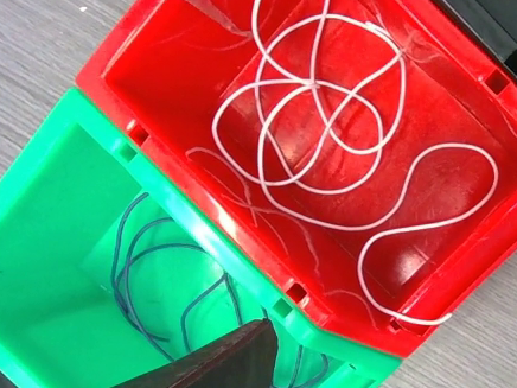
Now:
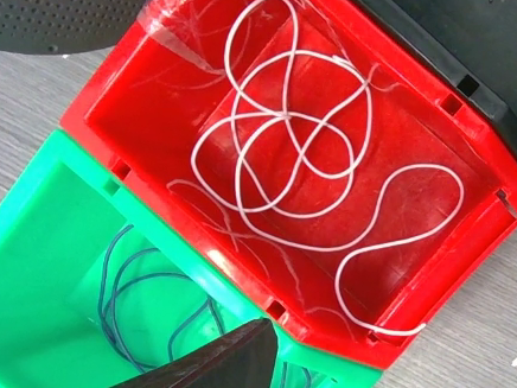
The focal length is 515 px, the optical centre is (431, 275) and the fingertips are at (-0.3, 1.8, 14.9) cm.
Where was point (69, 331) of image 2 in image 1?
[80, 299]
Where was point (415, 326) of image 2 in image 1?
[439, 316]
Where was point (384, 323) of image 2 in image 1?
[407, 310]
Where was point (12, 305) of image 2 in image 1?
[23, 270]
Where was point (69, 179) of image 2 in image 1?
[84, 141]
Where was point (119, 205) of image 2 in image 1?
[135, 172]
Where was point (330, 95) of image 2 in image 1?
[361, 64]
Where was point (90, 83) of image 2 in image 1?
[108, 40]
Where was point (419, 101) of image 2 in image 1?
[459, 76]
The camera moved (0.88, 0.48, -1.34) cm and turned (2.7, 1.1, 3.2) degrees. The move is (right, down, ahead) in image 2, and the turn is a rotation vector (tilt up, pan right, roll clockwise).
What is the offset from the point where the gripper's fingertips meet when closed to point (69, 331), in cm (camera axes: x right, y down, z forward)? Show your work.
Match in image 1: (80, 299)
Lens distortion: small, but there's too little parallax to triangulate reliably
Depth by eye: about 28.7 cm
Right of the camera: about -20.4 cm
Down from the camera: about 3.2 cm
Offset = (right, down, depth) - fingertips = (-20.4, 3.2, 28.7) - (-0.3, 1.8, 14.9) = (-20.1, 1.4, 13.8) cm
Between the fingers? no
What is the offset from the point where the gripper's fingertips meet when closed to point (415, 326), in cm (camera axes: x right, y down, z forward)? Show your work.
Match in image 1: (439, 316)
Lens distortion: small
Without the rotation = (439, 316) rotated by (-2.7, -1.1, -3.2) degrees = (432, 340)
Parallax in x = 432 - 415 = 17 px
Pixels from centre = 432 - 431 = 1 px
Depth = (focal length * move right - pixels from centre * move ahead) / parallax = (515 * 0.88 - 1 * (-1.34)) / 17 = (453.2 - (-1.34)) / 17 = 454.54 / 17 = 26.7 cm
Right of the camera = (x - centre x) * depth / focal length = (415 - 431) * 26.7 / 515 = -0.8 cm
Down from the camera = (y - centre y) * depth / focal length = (326 - 275) * 26.7 / 515 = 2.6 cm
Offset = (right, down, depth) - fingertips = (-0.8, 2.6, 26.7) - (-0.3, 1.8, 14.9) = (-0.5, 0.8, 11.8) cm
Between the fingers? no
